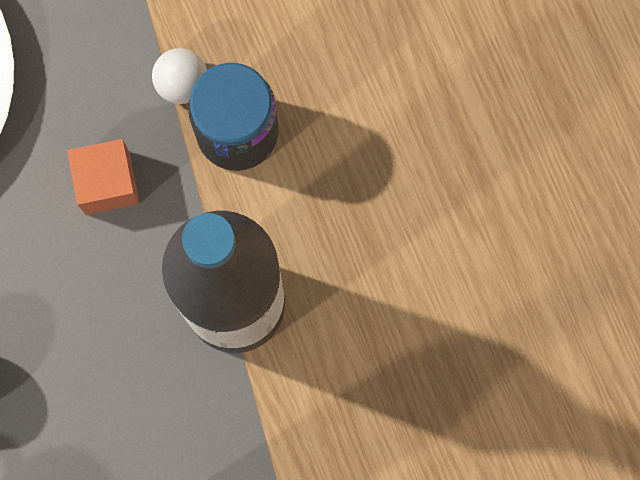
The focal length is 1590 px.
What's the as-the-crow-flies distance from the ball near (177, 74) to pixel (258, 122)?
Options: 18.3 cm | 9.6 cm | 2.6 cm | 5.0 cm
9.6 cm
Would the jar near (234, 116) be more than 60 cm from the camera in this shot?
Options: No | Yes
Yes
So is the bottle near (225, 280) further from the camera than 44 cm, would you say?
Options: Yes | No
Yes
How far does the camera sit from pixel (127, 175)?
Options: 250.6 cm | 118.9 cm
118.9 cm
Estimate the distance from the camera to the block near (103, 177).
Options: 55.6 cm | 118.9 cm
118.9 cm
